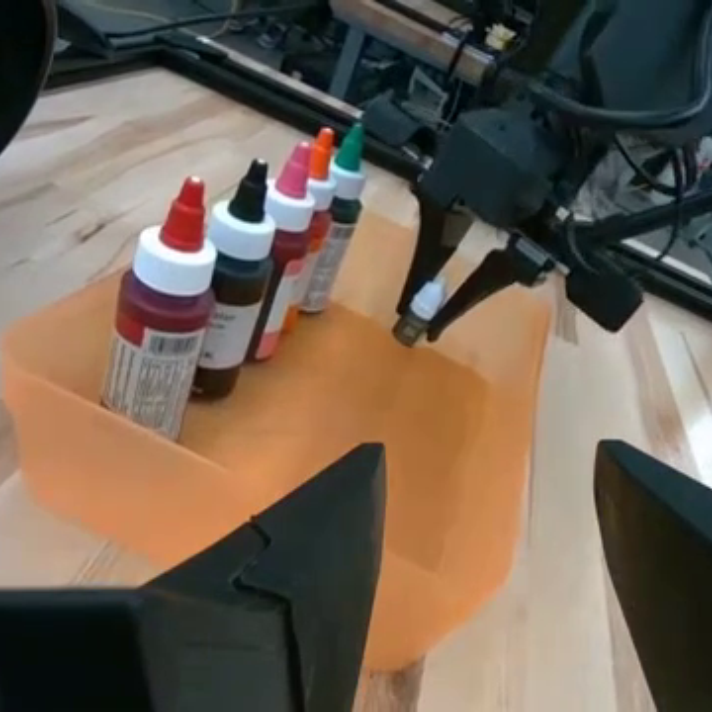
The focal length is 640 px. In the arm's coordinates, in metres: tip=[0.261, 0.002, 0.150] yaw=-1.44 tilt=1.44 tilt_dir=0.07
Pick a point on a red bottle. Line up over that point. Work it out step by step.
Red bottle: at (159, 321)
Spot straight below the gripper: below the picture
Offset right in the picture ≈ -0.092 m
Offset up in the picture ≈ 0.128 m
Picture right, in the arm's axes = (cos(yaw), sin(yaw)) = (cos(-1.44), sin(-1.44)) = (0.130, -0.991)
Picture up, in the arm's axes = (-sin(yaw), cos(yaw)) = (0.991, 0.130)
Move = offset right × picture right + offset up × picture up = -0.092 × (0.130, -0.991) + 0.128 × (0.991, 0.130) = (0.115, 0.108) m
New position = tip + move = (0.261, 0.002) + (0.115, 0.108) = (0.376, 0.110) m
Length of the move = √(0.115² + 0.108²) = 0.158 m
Lined up already (within 0.02 m)? 0.158 ≥ 0.02, so no
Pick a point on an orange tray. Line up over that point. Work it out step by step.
Orange tray: at (68, 406)
Spot straight below the gripper: below the picture
Offset right in the picture ≈ -0.103 m
Offset up in the picture ≈ 0.086 m
Picture right, in the arm's axes = (cos(yaw), sin(yaw)) = (cos(-1.44), sin(-1.44)) = (0.130, -0.991)
Picture up, in the arm's axes = (-sin(yaw), cos(yaw)) = (0.991, 0.130)
Move = offset right × picture right + offset up × picture up = -0.103 × (0.130, -0.991) + 0.086 × (0.991, 0.130) = (0.072, 0.113) m
New position = tip + move = (0.261, 0.002) + (0.072, 0.113) = (0.333, 0.115) m
Length of the move = √(0.072² + 0.113²) = 0.134 m
Lined up already (within 0.02 m)? 0.134 ≥ 0.02, so no
